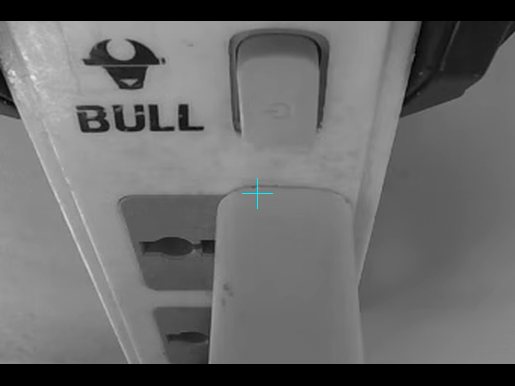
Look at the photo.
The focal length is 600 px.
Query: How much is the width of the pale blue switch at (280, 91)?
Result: 1.2 cm
